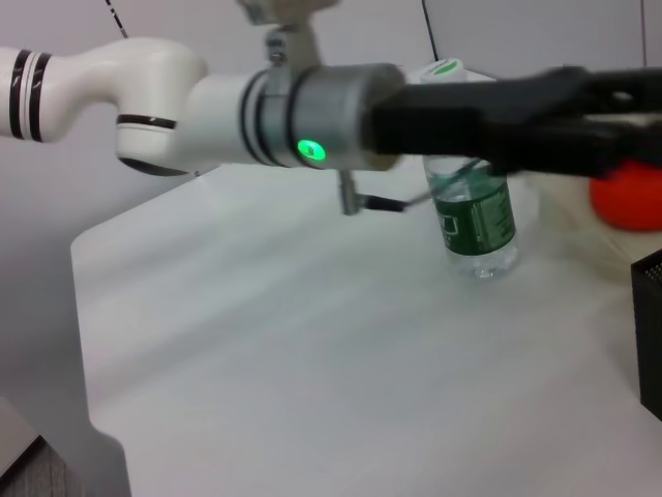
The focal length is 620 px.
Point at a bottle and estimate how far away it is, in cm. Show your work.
Location: (474, 209)
Edge pixels: (440, 222), (510, 204)
Size in pixels = √((510 − 440)² + (222 − 204)²) = 72 px
Actual size ≈ 5.5 cm
Distance = focal length × actual size / size in pixels = 620 × 5.5 / 72 = 47.4 cm
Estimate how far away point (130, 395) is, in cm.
54.6
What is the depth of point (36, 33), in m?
0.748
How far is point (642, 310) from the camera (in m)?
0.334
